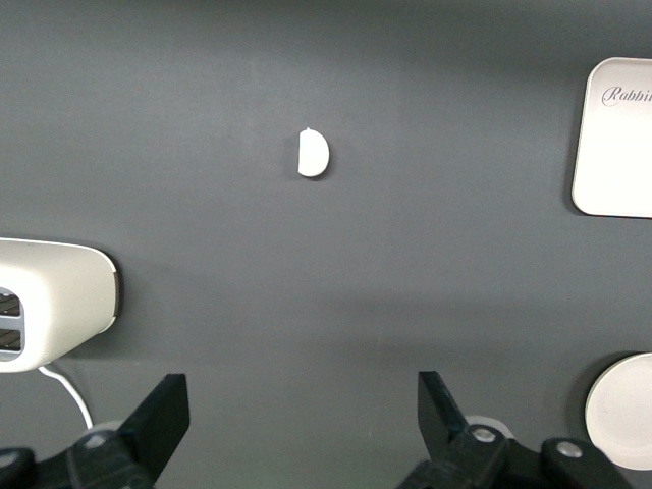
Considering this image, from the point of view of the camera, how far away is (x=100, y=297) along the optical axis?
55.1 centimetres

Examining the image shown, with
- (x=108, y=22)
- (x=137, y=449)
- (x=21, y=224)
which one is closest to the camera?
(x=137, y=449)

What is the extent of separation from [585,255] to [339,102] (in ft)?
1.442

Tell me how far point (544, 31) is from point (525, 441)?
0.636 meters

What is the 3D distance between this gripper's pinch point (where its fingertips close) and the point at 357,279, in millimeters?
445

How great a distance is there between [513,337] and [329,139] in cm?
42.2

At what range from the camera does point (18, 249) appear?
0.526 metres

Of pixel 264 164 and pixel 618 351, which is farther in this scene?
pixel 618 351

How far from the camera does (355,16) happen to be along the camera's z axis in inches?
21.63

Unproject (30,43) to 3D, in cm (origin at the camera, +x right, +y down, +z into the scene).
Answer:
(-42.0, -28.9, 55.2)

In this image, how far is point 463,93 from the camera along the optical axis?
1.855 ft

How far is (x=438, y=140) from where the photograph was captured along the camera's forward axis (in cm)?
57.5

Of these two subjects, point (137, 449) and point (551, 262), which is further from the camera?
point (551, 262)

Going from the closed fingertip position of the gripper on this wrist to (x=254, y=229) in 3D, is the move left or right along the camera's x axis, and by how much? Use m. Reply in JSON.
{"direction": "left", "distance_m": 0.102}

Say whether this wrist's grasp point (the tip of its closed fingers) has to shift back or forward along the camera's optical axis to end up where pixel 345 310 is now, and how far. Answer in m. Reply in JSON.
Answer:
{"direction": "forward", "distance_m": 0.449}

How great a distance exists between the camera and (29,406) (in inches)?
25.10

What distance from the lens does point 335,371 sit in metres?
0.629

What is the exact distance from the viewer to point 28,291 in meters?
0.430

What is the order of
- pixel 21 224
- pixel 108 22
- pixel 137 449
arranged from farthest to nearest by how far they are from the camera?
pixel 21 224 > pixel 108 22 > pixel 137 449

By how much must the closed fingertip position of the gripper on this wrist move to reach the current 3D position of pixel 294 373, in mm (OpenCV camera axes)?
(-44, 136, 465)

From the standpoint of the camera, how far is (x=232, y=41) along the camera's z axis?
55.3 cm

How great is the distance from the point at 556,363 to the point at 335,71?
1.861ft

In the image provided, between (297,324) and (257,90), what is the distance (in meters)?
0.354

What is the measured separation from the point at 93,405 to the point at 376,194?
0.568m

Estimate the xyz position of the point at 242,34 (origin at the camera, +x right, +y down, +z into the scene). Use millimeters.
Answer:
(-121, -302, 552)

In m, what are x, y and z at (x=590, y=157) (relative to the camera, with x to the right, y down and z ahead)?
(0.387, -0.136, 0.580)

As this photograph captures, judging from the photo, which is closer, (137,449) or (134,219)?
(137,449)
